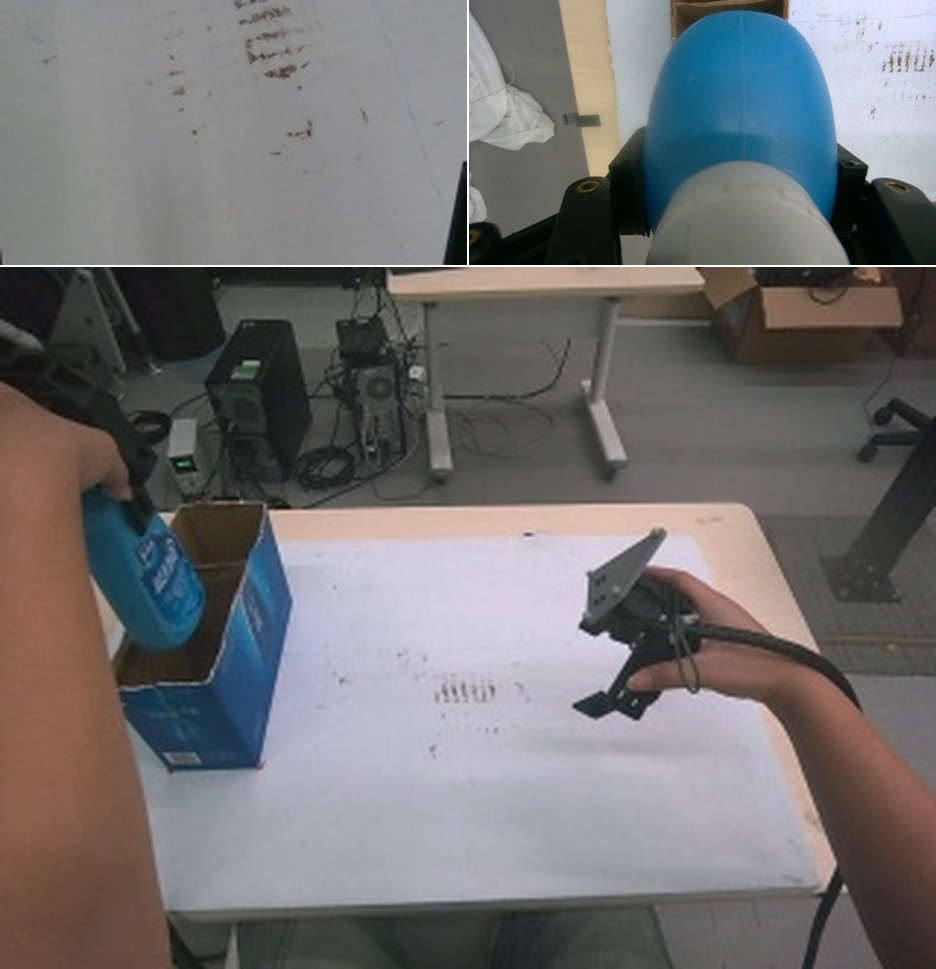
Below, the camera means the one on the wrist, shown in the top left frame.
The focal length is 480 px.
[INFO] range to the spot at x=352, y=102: 25.9cm
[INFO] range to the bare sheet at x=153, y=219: 22.3cm
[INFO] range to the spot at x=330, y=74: 26.1cm
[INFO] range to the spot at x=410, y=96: 26.5cm
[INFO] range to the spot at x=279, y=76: 25.6cm
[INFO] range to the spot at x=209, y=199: 23.1cm
